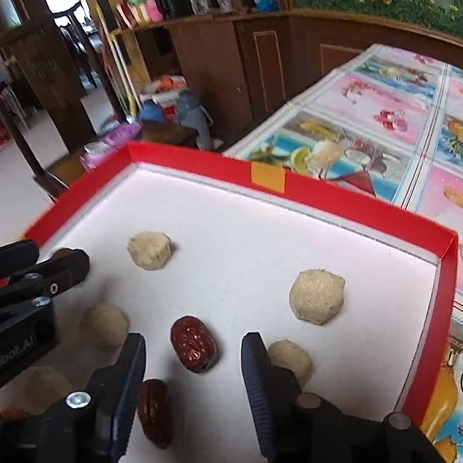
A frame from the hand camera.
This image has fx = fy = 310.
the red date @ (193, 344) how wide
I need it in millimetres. 19 mm
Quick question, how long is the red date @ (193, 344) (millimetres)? 27 mm
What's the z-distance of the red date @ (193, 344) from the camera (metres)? 0.137 m
